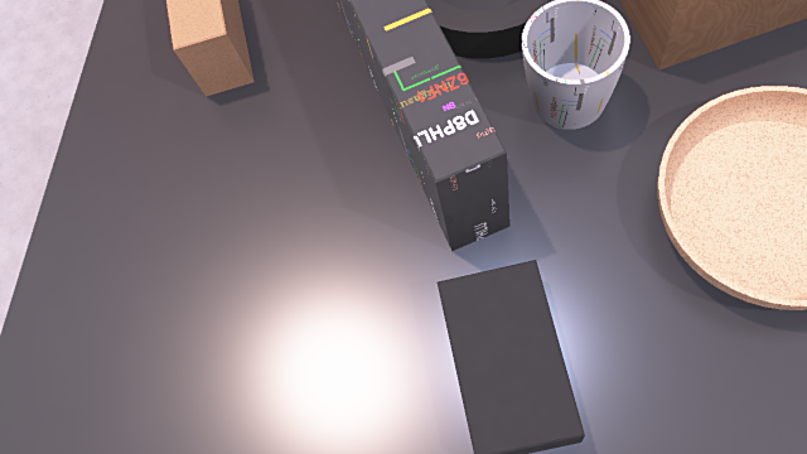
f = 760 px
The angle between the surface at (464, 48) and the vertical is 0°.
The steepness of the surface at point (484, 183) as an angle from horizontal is 90°.
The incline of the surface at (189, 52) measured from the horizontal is 89°.
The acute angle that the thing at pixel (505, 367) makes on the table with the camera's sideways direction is 79°.
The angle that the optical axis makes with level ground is 65°.
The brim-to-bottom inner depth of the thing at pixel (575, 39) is 1.8 in.
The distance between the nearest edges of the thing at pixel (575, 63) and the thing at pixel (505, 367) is 3.2 in.
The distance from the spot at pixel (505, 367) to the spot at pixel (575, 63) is 6.9 in.
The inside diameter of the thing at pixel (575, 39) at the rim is 1.8 in.
